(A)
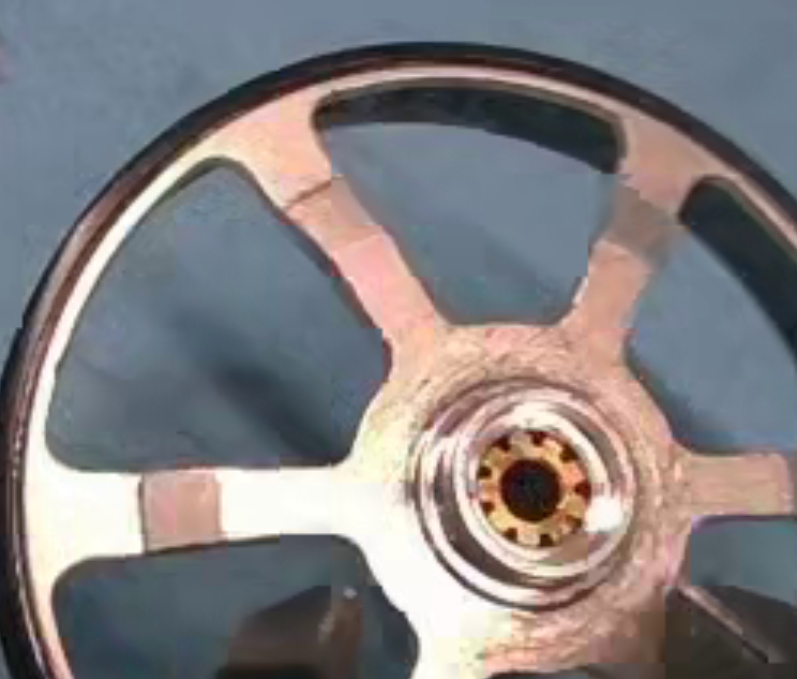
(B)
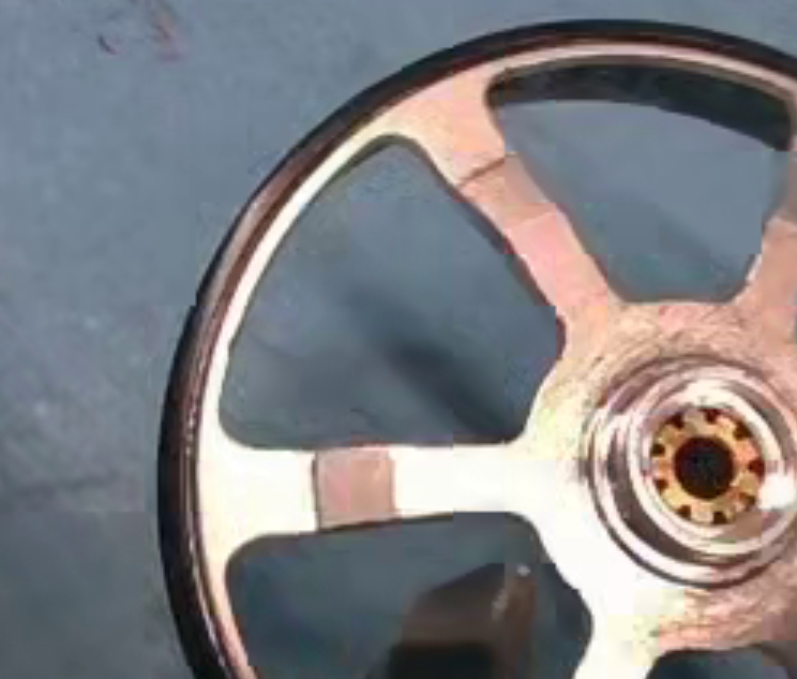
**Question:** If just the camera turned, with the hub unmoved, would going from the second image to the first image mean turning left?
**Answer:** No.

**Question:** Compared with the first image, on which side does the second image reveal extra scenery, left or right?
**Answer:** Left.

